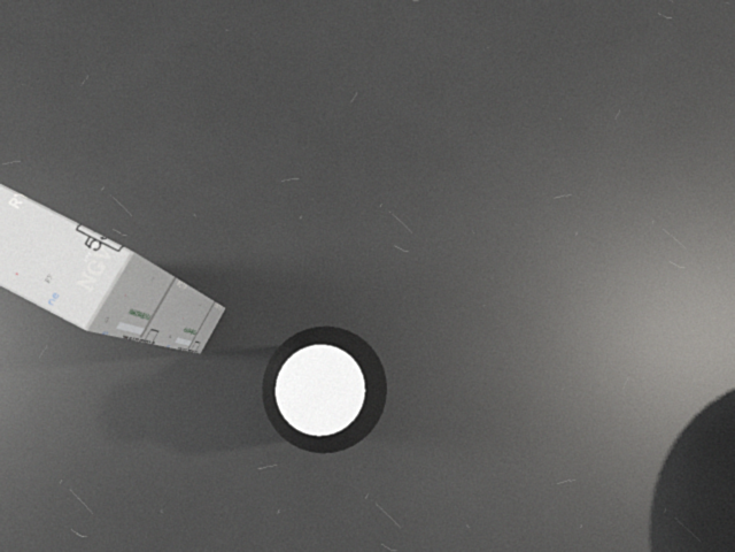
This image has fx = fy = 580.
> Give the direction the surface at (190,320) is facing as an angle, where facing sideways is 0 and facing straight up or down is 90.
0 deg.
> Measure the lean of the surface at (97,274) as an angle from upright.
90 deg.
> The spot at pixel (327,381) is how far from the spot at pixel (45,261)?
10 cm.
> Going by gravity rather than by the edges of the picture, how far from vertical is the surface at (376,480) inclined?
90 deg.
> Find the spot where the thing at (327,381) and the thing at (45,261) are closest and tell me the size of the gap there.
5 cm.
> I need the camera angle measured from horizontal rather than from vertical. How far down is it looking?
79 deg.
